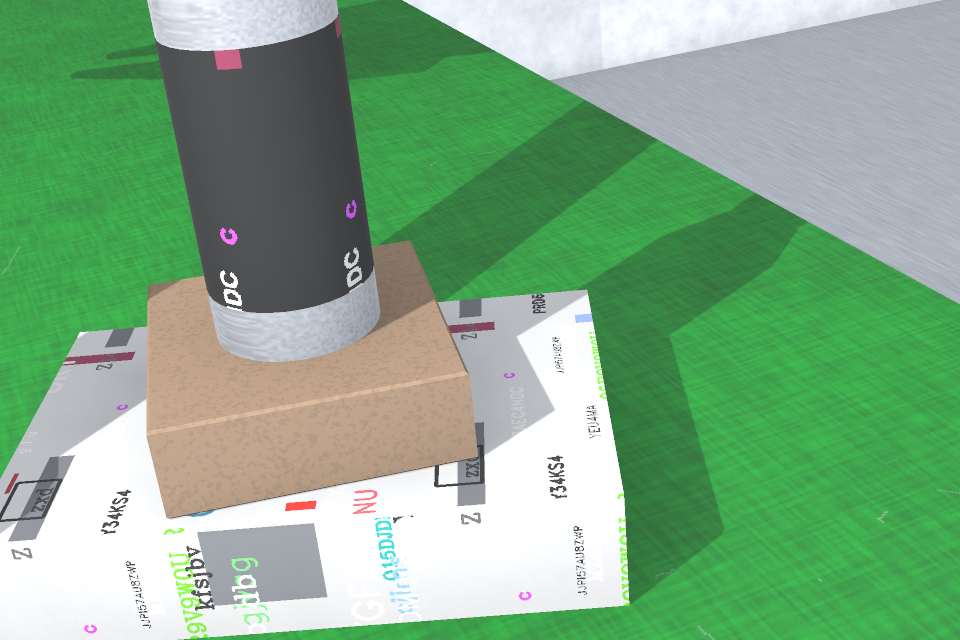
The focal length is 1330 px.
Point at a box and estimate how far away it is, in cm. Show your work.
Location: (304, 406)
Opposite edges: (147, 404), (455, 344)
Size in pixels = √((455 - 147)² + (404 - 344)²) = 314 px
Real size ≈ 8.2 cm
Depth = focal length · real size / size in pixels = 1330 · 8.2 / 314 = 34.7 cm
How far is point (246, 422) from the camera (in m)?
0.336
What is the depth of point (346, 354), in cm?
35.8
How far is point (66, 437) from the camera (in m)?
0.385
